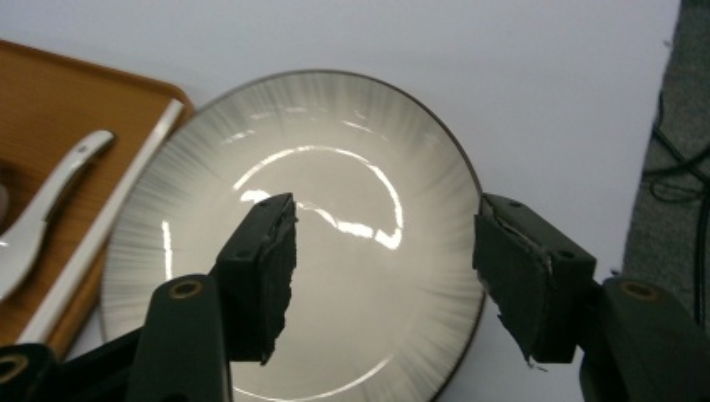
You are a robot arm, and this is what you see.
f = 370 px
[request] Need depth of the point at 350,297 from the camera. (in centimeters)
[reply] 16.9 cm.
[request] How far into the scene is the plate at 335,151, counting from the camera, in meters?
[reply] 0.198 m.
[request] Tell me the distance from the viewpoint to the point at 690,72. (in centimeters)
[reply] 86.7 cm.
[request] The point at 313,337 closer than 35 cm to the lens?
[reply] Yep.
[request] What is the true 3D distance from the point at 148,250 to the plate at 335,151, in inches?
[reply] 4.4 in.
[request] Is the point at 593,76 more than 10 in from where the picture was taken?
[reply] Nope.
